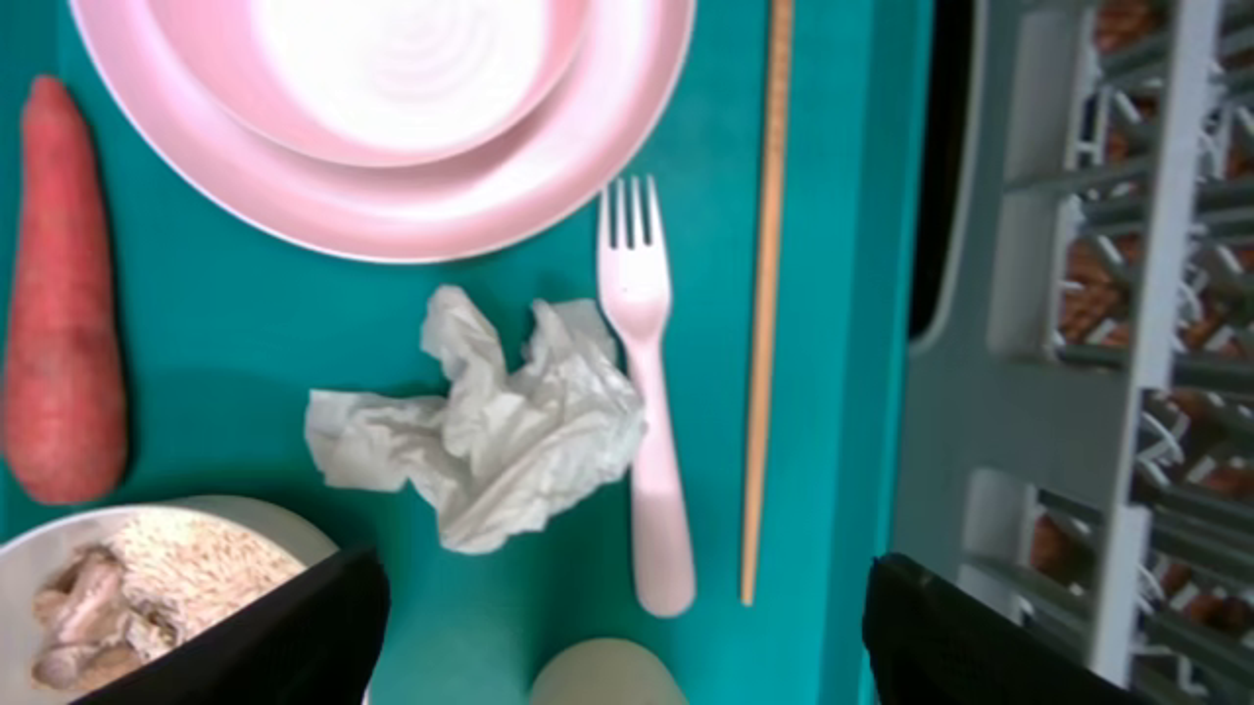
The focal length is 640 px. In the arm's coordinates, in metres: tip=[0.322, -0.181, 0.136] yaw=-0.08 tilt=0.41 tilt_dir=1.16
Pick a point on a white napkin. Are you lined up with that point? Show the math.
White napkin: pixel (506, 451)
Where the gripper would land: (579, 445)
Offset right in the picture ~ -0.021 m
Offset up in the picture ~ -0.002 m
Picture right, in the arm's axes = (cos(yaw), sin(yaw)) = (cos(-0.08), sin(-0.08)) = (0.997, -0.080)
Picture up, in the arm's axes = (-sin(yaw), cos(yaw)) = (0.080, 0.997)
Move = offset right * picture right + offset up * picture up = -0.021 * (0.997, -0.080) + (-0.002) * (0.080, 0.997) = (-0.021, 0.000) m
New position = tip + move = (0.322, -0.181) + (-0.021, 0.000) = (0.301, -0.181) m
Length of the move = sqrt((-0.021)**2 + 0.000**2) = 0.021 m
Lined up (within 0.02 m)? 0.021 >= 0.02, so no
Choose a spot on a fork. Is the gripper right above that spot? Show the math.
Fork: pixel (633, 271)
Where the gripper would land: (579, 445)
Offset right in the picture ~ 0.022 m
Offset up in the picture ~ 0.054 m
Picture right, in the arm's axes = (cos(yaw), sin(yaw)) = (cos(-0.08), sin(-0.08)) = (0.997, -0.080)
Picture up, in the arm's axes = (-sin(yaw), cos(yaw)) = (0.080, 0.997)
Move = offset right * picture right + offset up * picture up = 0.022 * (0.997, -0.080) + 0.054 * (0.080, 0.997) = (0.026, 0.052) m
New position = tip + move = (0.322, -0.181) + (0.026, 0.052) = (0.348, -0.129) m
Length of the move = sqrt(0.026**2 + 0.052**2) = 0.058 m
Lined up (within 0.02 m)? 0.058 >= 0.02, so no
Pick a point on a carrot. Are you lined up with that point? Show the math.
Carrot: pixel (63, 447)
Where the gripper would land: (579, 445)
Offset right in the picture ~ -0.151 m
Offset up in the picture ~ -0.002 m
Picture right, in the arm's axes = (cos(yaw), sin(yaw)) = (cos(-0.08), sin(-0.08)) = (0.997, -0.080)
Picture up, in the arm's axes = (-sin(yaw), cos(yaw)) = (0.080, 0.997)
Move = offset right * picture right + offset up * picture up = -0.151 * (0.997, -0.080) + (-0.002) * (0.080, 0.997) = (-0.151, 0.010) m
New position = tip + move = (0.322, -0.181) + (-0.151, 0.010) = (0.171, -0.171) m
Length of the move = sqrt((-0.151)**2 + 0.010**2) = 0.151 m
Lined up (within 0.02 m)? 0.151 >= 0.02, so no
